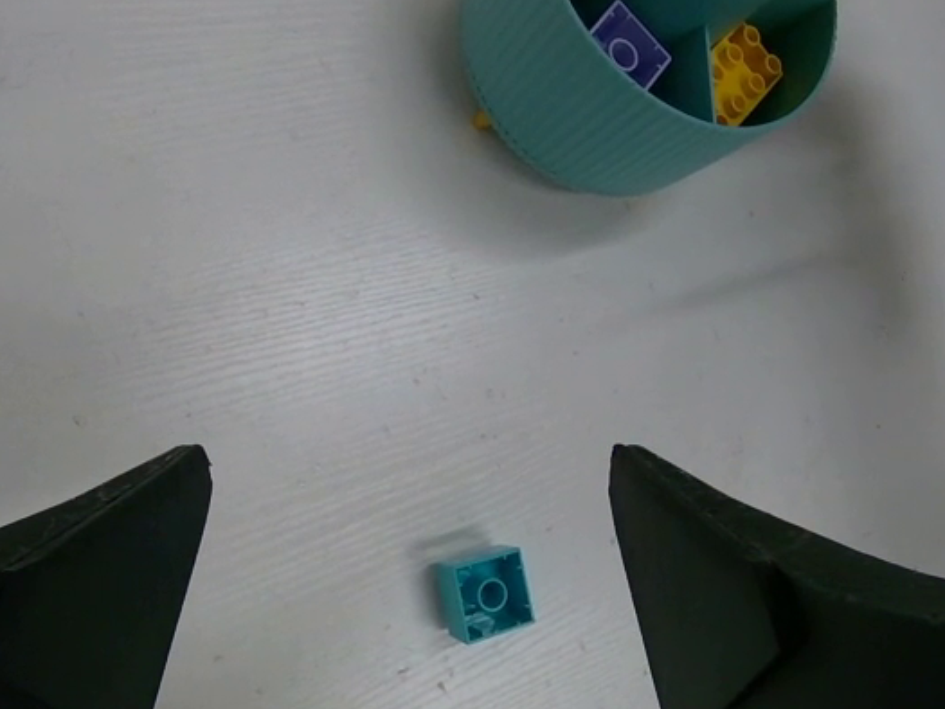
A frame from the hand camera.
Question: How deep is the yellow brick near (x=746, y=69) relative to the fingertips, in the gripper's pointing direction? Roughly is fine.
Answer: 9 inches

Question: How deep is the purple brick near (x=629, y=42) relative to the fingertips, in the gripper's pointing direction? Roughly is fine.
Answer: 8 inches

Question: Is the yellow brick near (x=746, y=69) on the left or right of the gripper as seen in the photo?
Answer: right

